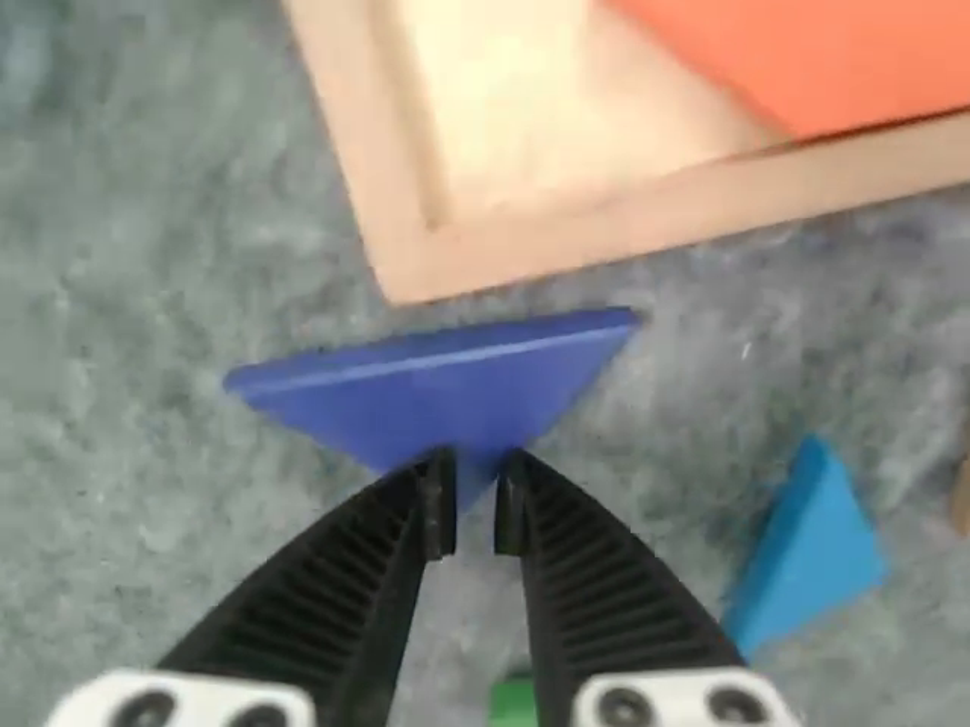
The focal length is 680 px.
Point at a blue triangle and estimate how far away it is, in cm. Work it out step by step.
Location: (816, 561)
Edge pixels: (762, 538), (873, 587)
Apparent size = sqrt((873 - 762)^2 + (587 - 538)^2) = 121 px
Real size ≈ 2.3 cm
Distance from the camera = focal length * real size / apparent size = 680 * 2.3 / 121 = 12.9 cm
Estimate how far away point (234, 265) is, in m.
0.11
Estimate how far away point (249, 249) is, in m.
0.11
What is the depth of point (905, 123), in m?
0.10
